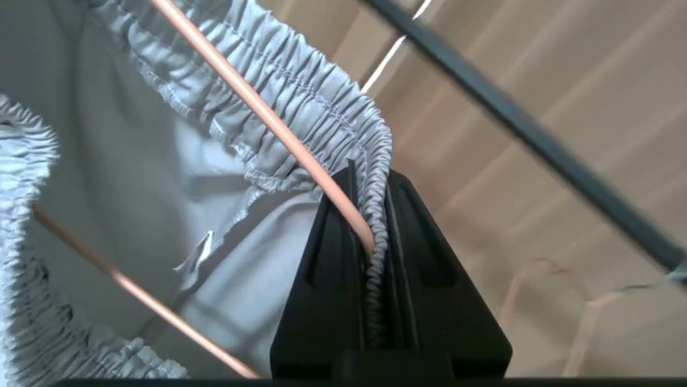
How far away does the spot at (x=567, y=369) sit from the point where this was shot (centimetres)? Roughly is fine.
It's 66 cm away.
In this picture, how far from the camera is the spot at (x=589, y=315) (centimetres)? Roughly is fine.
I'd estimate 60 cm.
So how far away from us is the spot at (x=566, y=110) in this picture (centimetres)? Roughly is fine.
I'd say 49 cm.
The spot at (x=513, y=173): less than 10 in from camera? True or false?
False.
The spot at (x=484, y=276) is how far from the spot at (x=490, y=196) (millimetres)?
Somewhere around 164 mm.
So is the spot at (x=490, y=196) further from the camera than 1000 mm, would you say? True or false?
False.
